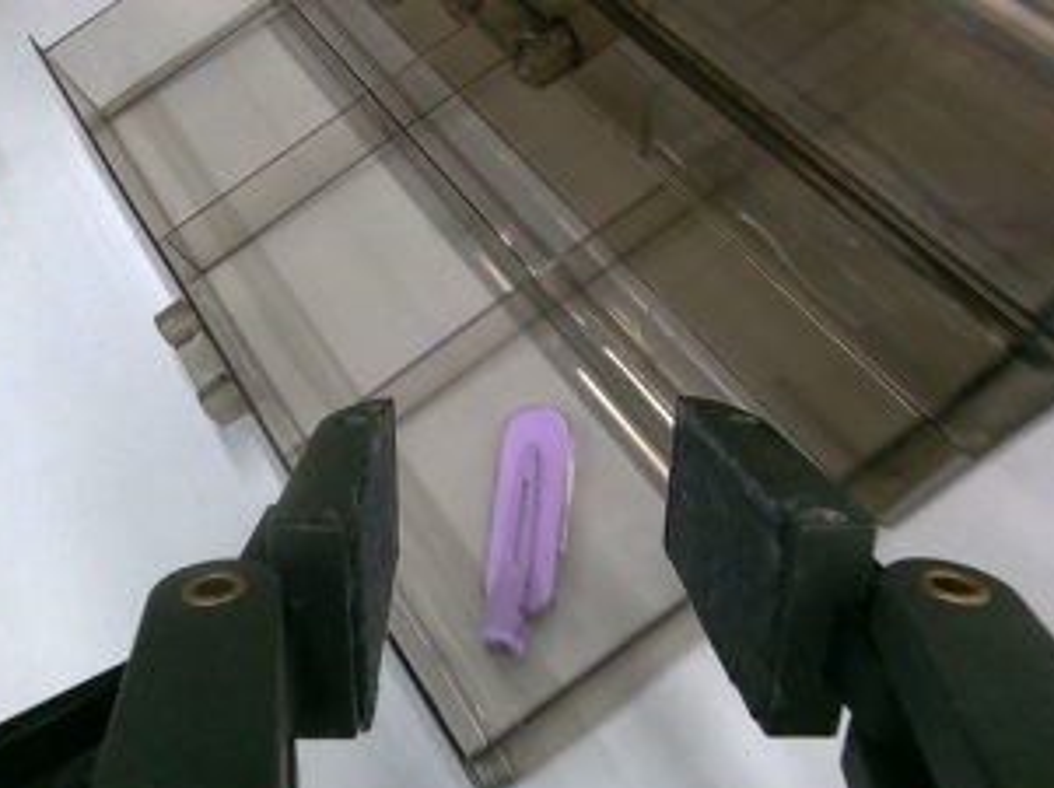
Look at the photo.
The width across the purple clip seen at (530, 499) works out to 0.6 in.
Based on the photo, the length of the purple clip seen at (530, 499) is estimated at 2.1 in.
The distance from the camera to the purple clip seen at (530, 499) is 6.5 in.
